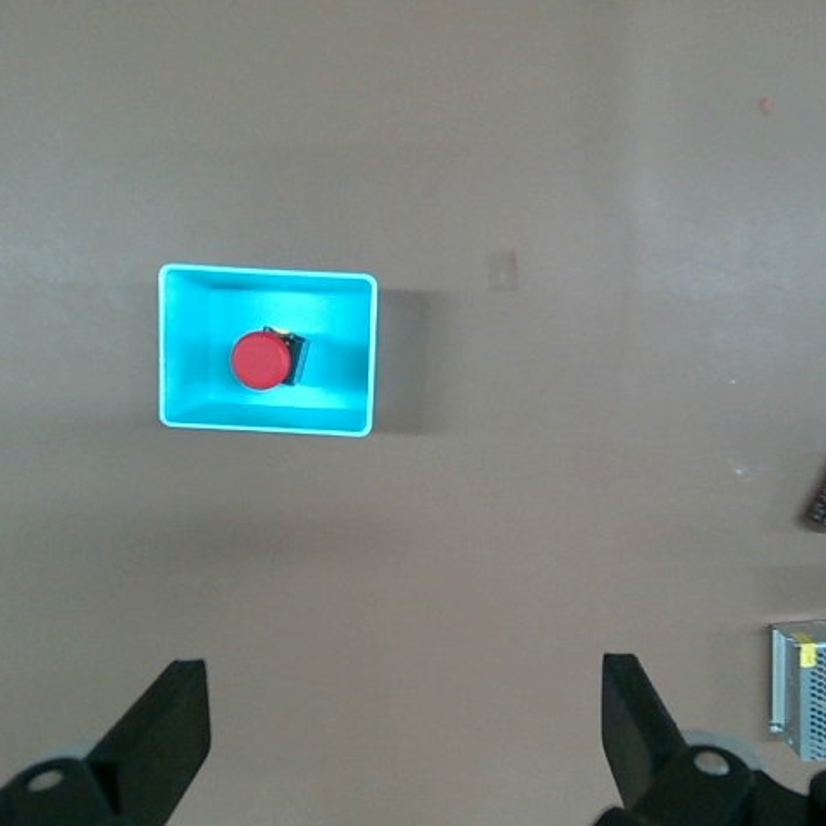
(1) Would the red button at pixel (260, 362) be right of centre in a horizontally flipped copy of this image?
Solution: yes
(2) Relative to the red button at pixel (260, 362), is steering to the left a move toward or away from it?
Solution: toward
